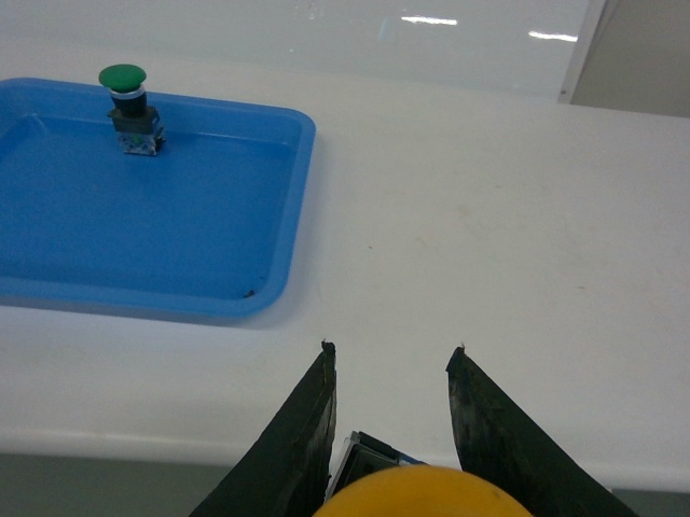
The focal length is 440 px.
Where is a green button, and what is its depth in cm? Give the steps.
Location: (121, 78)
Edges: (98, 78), (145, 78)
Apparent size = 145 − 98 = 47 px
Physical size ≈ 3.7 cm
Distance from the camera = focal length × physical size / apparent size = 440 × 3.7 / 47 = 34.6 cm
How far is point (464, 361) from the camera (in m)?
0.095
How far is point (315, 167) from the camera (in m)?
0.434
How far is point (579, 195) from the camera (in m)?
0.454
